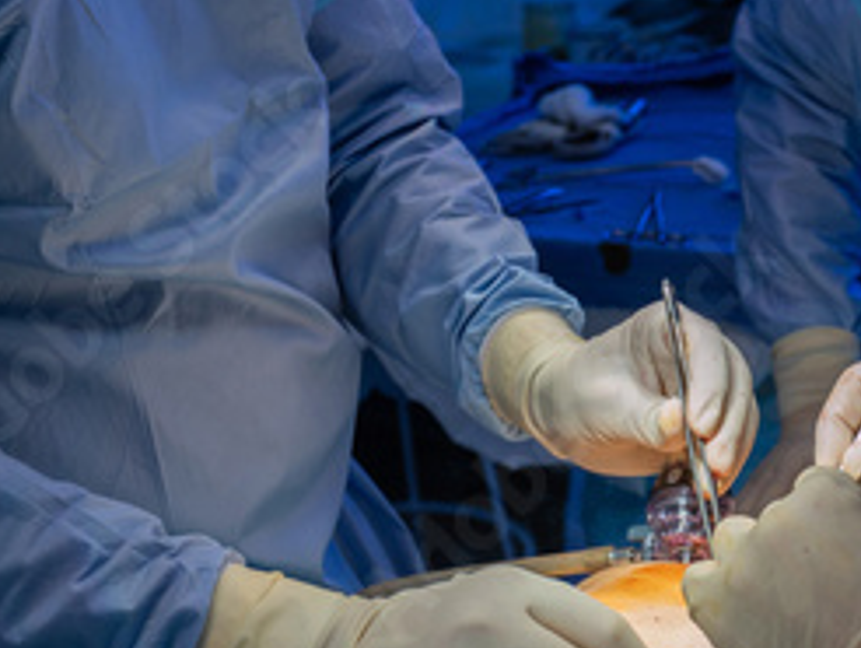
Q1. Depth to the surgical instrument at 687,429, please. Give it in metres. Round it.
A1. Roughly 1.15 m.

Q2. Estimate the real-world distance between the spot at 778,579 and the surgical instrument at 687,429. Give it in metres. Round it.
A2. Roughly 0.26 m.

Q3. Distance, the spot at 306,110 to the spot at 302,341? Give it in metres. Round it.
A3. Roughly 0.13 m.

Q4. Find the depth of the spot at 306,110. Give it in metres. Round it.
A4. Roughly 1.14 m.

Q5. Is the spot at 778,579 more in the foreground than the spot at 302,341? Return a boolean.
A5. True

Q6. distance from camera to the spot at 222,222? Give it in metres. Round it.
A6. Roughly 1.10 m.

